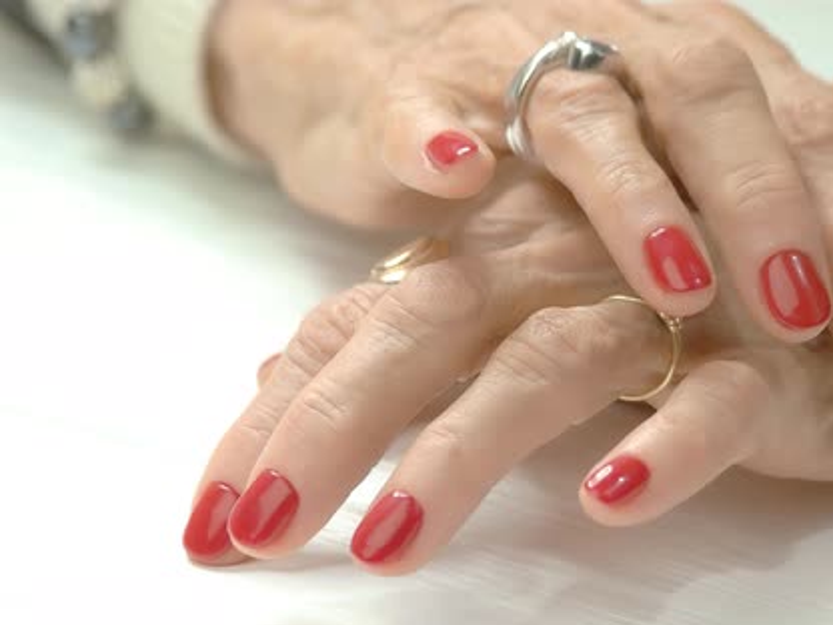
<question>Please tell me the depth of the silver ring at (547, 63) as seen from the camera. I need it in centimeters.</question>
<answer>38.8 cm</answer>
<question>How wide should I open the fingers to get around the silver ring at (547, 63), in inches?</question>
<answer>0.9 in</answer>
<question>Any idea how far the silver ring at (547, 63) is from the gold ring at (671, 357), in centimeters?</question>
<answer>6.0 cm</answer>
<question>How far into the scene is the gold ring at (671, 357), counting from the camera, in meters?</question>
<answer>0.371 m</answer>
